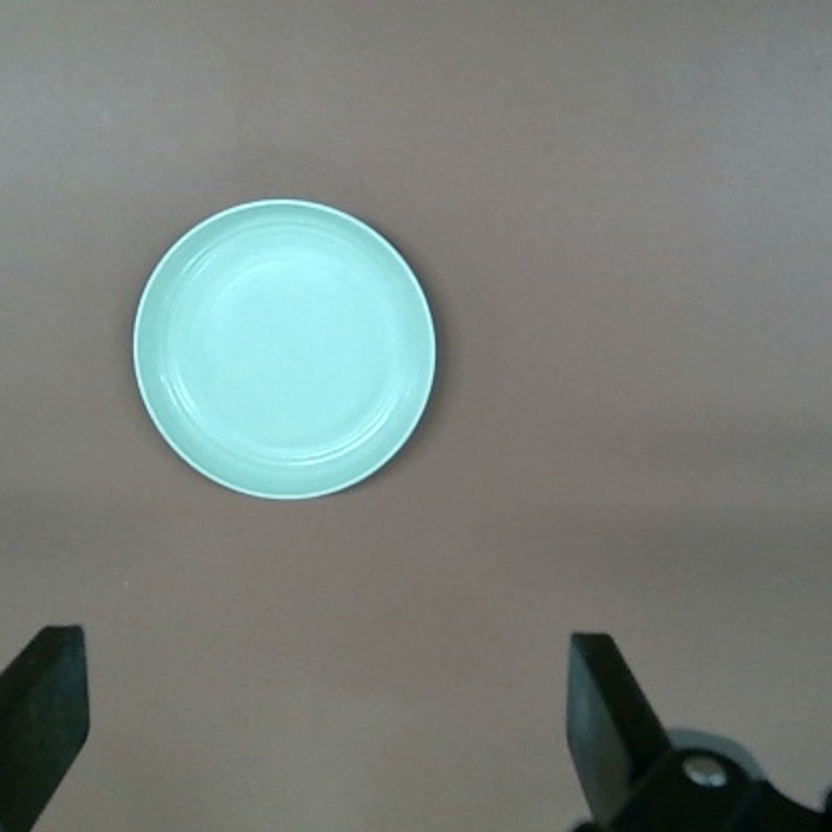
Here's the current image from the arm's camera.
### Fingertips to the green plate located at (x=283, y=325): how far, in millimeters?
It's 404 millimeters.

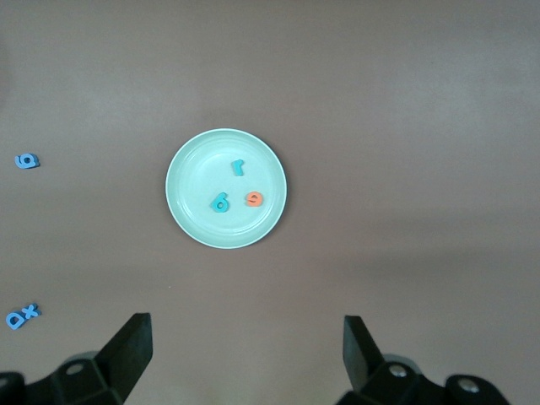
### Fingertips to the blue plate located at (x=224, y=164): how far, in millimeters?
It's 410 millimeters.

